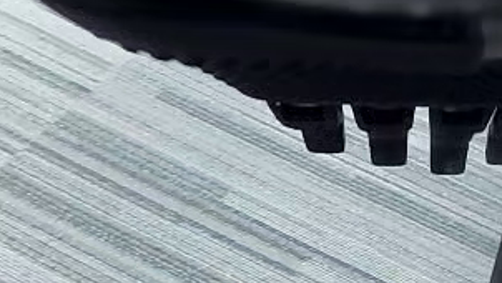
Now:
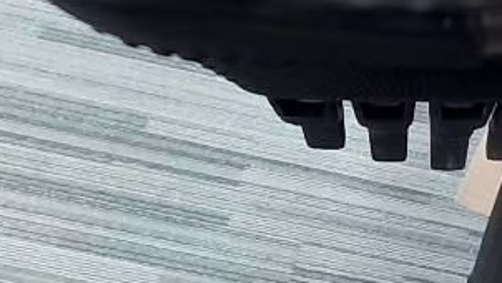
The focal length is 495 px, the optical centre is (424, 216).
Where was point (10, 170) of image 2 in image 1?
[80, 206]
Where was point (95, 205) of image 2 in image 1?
[147, 260]
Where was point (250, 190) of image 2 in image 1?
out of view
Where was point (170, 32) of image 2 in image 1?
on the gripper
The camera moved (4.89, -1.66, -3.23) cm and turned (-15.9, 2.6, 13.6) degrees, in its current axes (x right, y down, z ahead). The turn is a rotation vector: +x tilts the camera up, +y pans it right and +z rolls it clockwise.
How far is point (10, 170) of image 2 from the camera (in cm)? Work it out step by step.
In image 1: (80, 206)
Lens distortion: small
With the camera's turn undone = (80, 206) rotated by (15.9, -2.6, -13.6) degrees = (29, 154)
Disparity in x = 29 - 10 = 19 px
Pixels from centre = 29 - 424 = -395 px
Depth = (focal length * move right - pixels from centre * move ahead) / disparity = (495 * 4.89 - (-395) * (-3.23)) / 19 = (2420.55 - 1275.85) / 19 = 1144.7 / 19 = 60.2 cm
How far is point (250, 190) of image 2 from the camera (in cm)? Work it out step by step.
In image 1: out of view, so can't triangulate
Depth: about 62.9 cm
